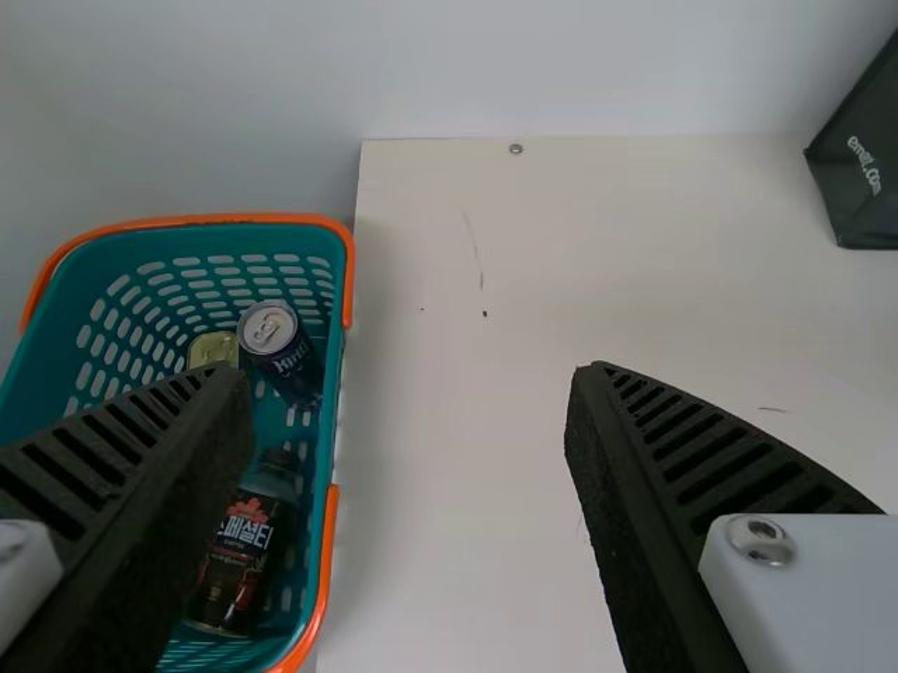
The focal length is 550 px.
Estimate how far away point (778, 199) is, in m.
0.557
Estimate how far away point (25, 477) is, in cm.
7.8
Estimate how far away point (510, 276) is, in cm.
52.2
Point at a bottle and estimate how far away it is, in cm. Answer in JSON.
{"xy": [257, 529], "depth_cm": 48.9}
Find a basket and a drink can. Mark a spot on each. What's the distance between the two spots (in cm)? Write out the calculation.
Basket: at (119, 302), depth ≈ 53.2 cm
Drink can: at (272, 337), depth ≈ 48.5 cm
Gap in the image plane ≈ 17.0 cm
Depth gap = 53.2 − 48.5 = 4.7 cm
Total distance = √(gap in the image plane² + depth gap²) = √(17.0² + 4.7²) = 17.6 cm
